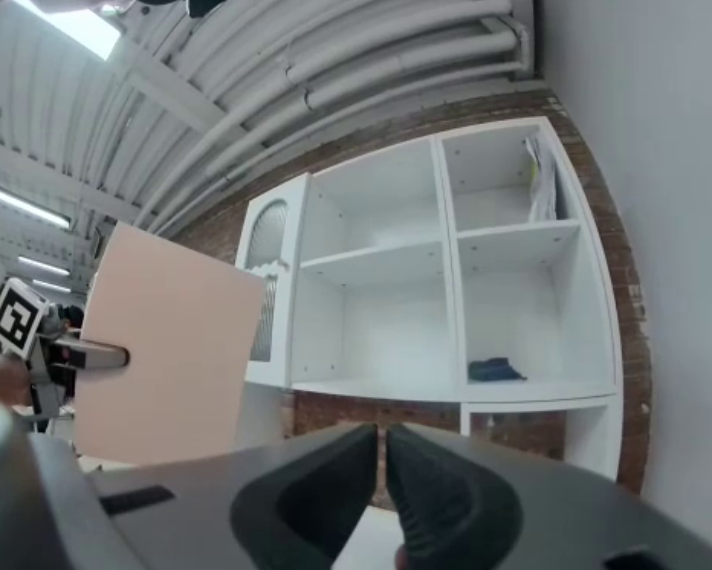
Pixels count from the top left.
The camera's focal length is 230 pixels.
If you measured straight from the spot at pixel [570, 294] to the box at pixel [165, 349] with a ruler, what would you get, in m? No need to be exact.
0.74m
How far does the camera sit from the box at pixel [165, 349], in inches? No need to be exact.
9in
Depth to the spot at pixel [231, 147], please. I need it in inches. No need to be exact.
51in
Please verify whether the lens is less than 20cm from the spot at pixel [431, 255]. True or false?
false
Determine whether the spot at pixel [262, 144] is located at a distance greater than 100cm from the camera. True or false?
true
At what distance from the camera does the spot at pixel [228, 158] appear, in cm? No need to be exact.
134cm
